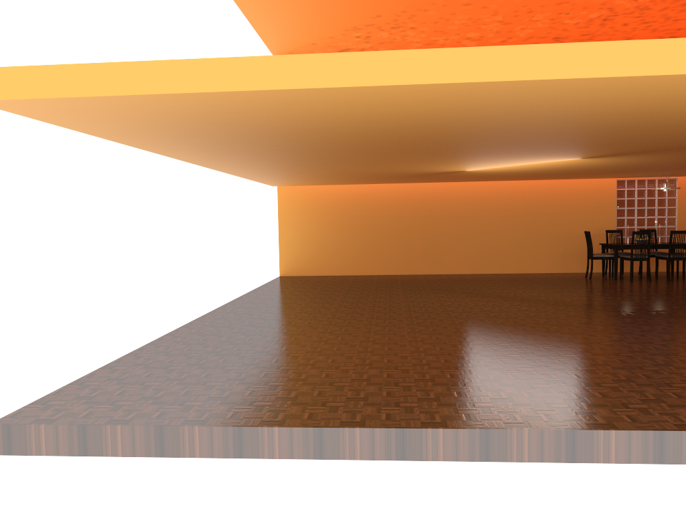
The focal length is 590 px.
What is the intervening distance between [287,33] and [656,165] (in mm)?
6047

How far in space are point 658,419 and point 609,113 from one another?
6.31 feet

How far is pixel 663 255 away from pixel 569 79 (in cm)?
785

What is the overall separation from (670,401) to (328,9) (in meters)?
7.35

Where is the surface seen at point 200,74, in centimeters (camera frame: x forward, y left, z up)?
(298, 71, 91)

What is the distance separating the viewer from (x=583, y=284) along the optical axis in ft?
30.0

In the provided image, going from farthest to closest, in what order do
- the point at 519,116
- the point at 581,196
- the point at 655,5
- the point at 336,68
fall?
the point at 581,196 > the point at 655,5 > the point at 519,116 > the point at 336,68

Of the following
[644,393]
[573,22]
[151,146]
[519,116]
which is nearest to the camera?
[644,393]

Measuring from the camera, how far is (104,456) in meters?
3.15

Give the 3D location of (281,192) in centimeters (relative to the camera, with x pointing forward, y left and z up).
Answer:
(1144, 119, 124)

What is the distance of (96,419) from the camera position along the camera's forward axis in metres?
3.24

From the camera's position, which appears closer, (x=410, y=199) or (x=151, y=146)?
(x=151, y=146)

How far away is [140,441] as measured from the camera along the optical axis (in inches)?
123

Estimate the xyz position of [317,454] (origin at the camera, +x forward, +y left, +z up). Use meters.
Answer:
(3.05, 0.13, -1.02)

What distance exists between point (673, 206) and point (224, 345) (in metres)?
9.27

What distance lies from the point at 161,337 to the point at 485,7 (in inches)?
266

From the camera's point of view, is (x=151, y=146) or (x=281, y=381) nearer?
(x=281, y=381)

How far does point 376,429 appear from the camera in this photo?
3.02 m

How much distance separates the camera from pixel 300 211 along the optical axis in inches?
450

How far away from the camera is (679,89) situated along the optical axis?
123 inches

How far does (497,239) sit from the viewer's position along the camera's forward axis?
1117 cm

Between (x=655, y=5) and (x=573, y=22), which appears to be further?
(x=573, y=22)

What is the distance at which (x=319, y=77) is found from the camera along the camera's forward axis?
293cm
